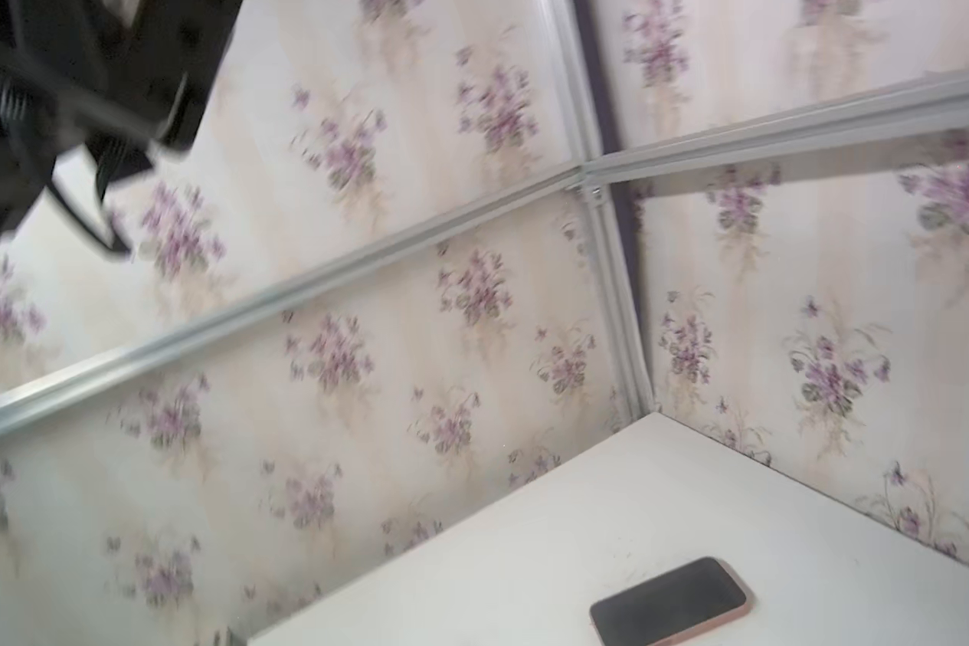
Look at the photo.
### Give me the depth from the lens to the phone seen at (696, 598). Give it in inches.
20.8in

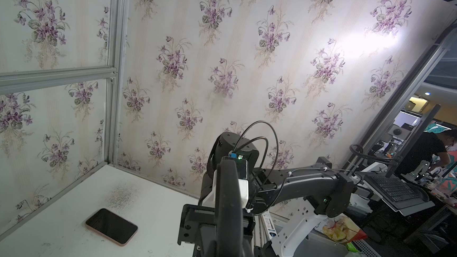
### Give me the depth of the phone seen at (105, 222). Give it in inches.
23.1in

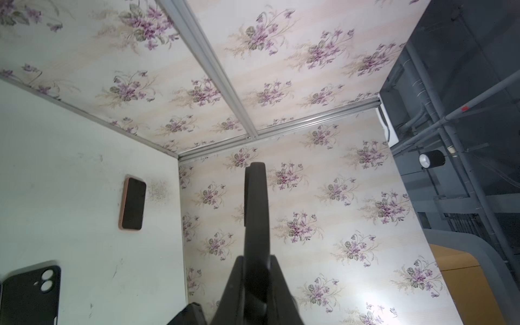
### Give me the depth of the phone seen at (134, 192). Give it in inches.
22.9in

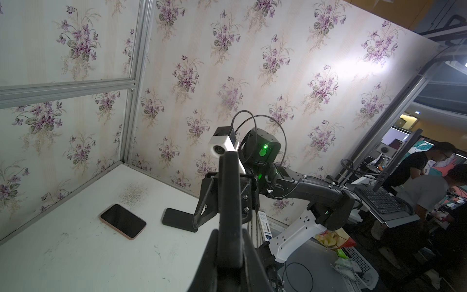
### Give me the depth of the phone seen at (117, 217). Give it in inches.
23.8in

